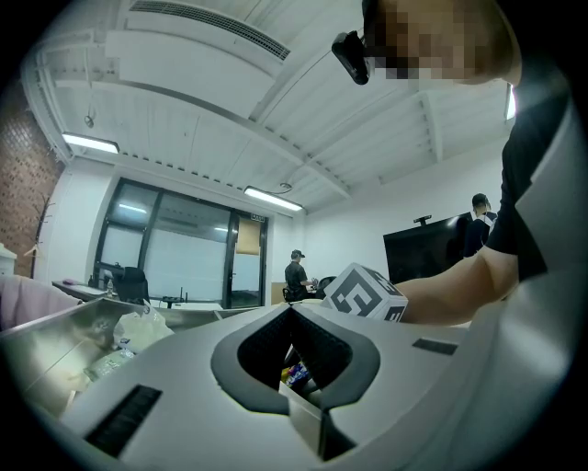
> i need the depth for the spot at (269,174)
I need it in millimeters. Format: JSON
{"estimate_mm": 2506}
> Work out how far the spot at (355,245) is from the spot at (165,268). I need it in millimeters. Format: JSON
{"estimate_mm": 3692}
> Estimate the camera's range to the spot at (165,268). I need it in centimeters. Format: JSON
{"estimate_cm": 200.8}
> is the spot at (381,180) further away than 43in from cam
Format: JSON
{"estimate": true}
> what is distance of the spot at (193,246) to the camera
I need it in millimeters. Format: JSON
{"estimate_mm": 2454}
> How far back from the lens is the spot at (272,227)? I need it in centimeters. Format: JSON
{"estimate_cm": 353.7}
